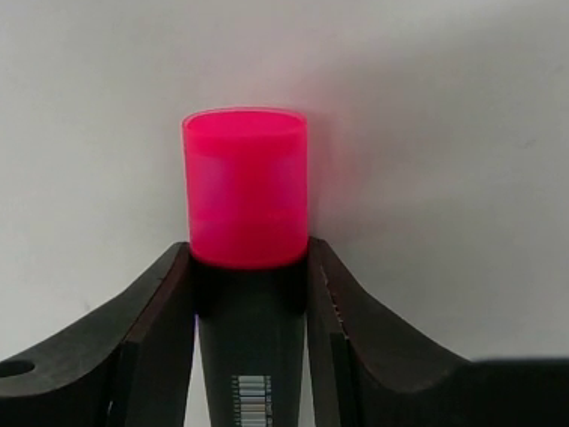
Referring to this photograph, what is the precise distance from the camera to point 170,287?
0.111m

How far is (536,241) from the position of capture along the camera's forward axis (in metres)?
0.129

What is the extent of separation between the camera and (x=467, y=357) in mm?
146

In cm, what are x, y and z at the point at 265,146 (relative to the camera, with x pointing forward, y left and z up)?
(11.9, 0.4, 1.4)

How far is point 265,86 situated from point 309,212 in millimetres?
33

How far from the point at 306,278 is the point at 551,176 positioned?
0.059 metres

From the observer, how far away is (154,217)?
17.1cm

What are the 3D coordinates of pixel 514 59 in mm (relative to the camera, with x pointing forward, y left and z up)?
(116, -45, 31)

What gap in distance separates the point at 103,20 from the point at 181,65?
0.085ft

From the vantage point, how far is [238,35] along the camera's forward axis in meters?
0.139

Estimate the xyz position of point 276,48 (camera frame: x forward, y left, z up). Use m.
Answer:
(0.136, 0.002, 0.038)

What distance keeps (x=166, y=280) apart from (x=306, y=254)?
0.038 m

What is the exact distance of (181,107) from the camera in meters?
0.153

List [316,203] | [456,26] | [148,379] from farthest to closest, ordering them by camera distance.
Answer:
[316,203], [456,26], [148,379]

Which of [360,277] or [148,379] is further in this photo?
[360,277]

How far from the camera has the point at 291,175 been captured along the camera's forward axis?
0.410 feet

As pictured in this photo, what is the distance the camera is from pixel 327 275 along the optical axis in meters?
0.116

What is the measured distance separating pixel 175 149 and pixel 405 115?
0.063 meters

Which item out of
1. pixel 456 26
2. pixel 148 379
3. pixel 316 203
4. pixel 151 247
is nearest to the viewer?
pixel 148 379

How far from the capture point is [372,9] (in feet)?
0.406

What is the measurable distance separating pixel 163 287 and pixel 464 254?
69 mm

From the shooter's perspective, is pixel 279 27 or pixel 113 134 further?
pixel 113 134
